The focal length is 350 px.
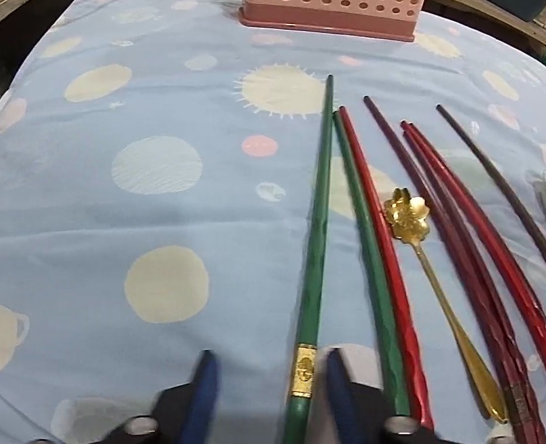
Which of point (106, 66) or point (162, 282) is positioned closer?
point (162, 282)

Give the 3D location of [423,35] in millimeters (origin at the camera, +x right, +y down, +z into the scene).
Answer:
(176, -226, 351)

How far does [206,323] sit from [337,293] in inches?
2.16

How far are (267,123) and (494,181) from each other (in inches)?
6.01

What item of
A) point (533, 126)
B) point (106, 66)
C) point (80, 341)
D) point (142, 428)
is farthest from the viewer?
point (533, 126)

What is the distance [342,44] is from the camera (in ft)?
0.957

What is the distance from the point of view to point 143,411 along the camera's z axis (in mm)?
106

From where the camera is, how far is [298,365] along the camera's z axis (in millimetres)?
120

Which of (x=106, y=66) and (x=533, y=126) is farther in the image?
(x=533, y=126)

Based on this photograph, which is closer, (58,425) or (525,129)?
(58,425)

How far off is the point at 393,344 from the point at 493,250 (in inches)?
3.40

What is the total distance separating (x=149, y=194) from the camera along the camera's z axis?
165mm

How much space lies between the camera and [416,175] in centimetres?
18.9

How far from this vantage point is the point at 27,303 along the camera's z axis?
12.5 cm

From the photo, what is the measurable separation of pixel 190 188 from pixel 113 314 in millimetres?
72

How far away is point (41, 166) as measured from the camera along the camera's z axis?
174 millimetres

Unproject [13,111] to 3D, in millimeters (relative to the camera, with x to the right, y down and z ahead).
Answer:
(-196, -92, 208)

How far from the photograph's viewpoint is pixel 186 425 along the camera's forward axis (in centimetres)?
7.4

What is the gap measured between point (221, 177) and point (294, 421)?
0.389 feet

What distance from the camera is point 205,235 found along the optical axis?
0.154 m

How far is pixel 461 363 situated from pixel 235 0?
1.322ft

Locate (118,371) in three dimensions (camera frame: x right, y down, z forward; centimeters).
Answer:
(-5.8, 5.4, 11.4)

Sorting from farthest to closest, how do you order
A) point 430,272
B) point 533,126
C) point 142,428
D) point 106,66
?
1. point 533,126
2. point 106,66
3. point 430,272
4. point 142,428
